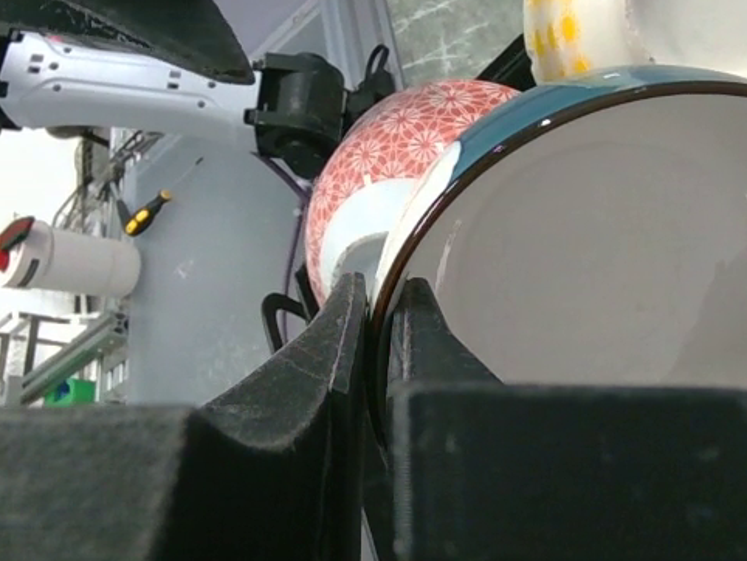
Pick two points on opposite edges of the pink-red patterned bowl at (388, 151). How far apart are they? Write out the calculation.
Real size ≈ 8.0 cm
Opposite edges: (308, 268), (458, 81)
Size in the image = sqrt((458 - 308)^2 + (268 - 81)^2) = 240 px
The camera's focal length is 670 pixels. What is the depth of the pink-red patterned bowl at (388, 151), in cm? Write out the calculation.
Distance from the camera = focal length * real size / size in the image = 670 * 8.0 / 240 = 22.3 cm
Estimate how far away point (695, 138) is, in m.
0.14
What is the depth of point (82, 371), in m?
0.93
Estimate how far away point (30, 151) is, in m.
3.09
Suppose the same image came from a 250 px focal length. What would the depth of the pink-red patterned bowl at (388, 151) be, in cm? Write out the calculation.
Distance from the camera = focal length * real size / size in the image = 250 * 8.0 / 240 = 8.3 cm
